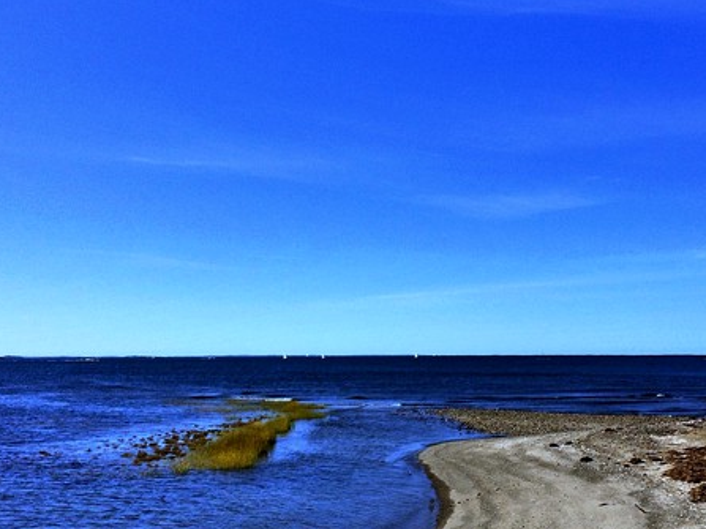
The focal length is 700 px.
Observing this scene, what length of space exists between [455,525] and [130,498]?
15278 millimetres

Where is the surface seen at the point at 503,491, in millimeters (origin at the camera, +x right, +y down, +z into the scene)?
(6870, 10462, 31180)

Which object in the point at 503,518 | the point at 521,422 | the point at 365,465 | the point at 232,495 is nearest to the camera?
the point at 503,518

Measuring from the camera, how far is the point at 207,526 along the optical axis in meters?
26.0

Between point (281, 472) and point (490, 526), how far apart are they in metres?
16.6

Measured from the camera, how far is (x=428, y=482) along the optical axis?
116 feet

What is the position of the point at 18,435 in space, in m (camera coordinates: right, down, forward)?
(-27.89, 14.39, 58.63)

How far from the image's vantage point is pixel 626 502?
2655 centimetres

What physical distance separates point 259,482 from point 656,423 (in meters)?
36.1

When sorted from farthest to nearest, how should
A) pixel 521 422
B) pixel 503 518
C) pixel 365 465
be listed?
pixel 521 422, pixel 365 465, pixel 503 518

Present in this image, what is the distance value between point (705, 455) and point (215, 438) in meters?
33.9

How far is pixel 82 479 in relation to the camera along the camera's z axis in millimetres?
36733

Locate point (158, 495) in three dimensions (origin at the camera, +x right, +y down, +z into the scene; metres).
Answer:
(-9.05, 10.84, 32.41)

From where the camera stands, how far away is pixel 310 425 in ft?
212

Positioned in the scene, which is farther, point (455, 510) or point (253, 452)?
point (253, 452)

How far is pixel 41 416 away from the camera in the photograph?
253 feet

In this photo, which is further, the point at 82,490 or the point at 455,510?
the point at 82,490

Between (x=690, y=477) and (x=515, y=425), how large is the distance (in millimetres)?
30912

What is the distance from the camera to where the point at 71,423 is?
68278 millimetres

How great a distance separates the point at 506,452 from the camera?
43.5 meters

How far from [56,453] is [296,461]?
16691 millimetres

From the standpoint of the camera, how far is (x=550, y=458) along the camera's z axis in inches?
1554

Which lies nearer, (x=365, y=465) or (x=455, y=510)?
(x=455, y=510)
